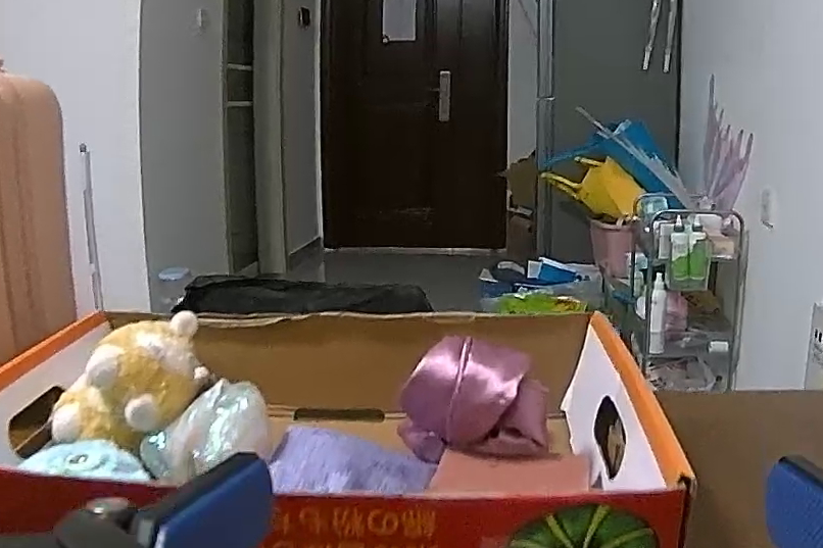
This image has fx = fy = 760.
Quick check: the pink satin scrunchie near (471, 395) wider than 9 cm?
No.

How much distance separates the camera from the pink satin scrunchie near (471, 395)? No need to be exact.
34 cm from the camera.

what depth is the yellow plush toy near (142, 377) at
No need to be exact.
Its depth is about 33 cm.

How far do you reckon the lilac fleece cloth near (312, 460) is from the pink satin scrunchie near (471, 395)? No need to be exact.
Straight line: 8 cm.

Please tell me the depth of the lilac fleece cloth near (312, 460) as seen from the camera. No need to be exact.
Close to 34 cm.

